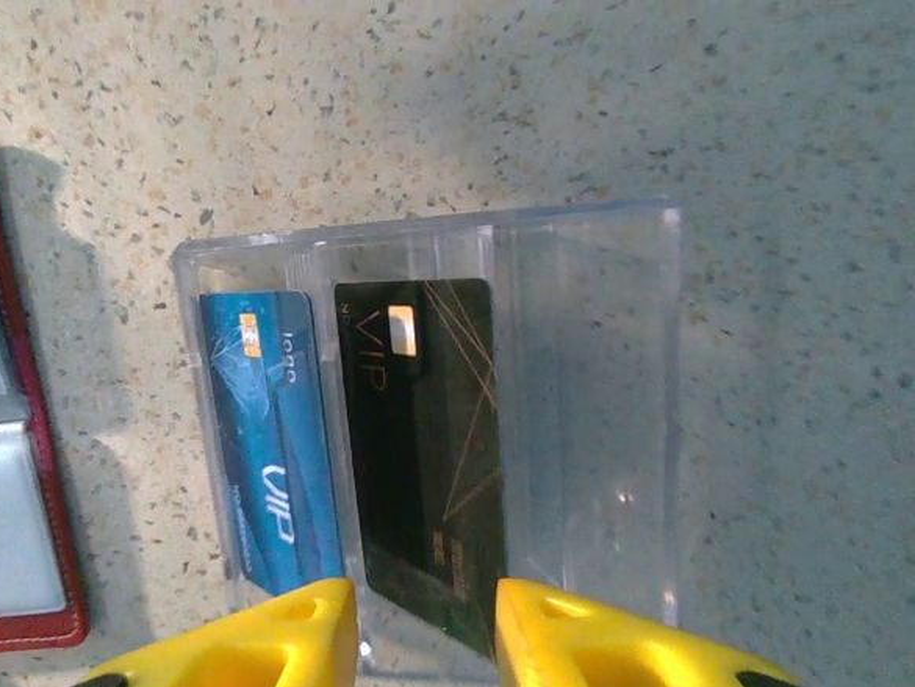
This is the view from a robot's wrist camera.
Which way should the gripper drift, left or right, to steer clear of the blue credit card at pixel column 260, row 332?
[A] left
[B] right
B
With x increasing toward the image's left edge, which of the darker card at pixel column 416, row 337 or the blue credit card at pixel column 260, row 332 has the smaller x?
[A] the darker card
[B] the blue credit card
A
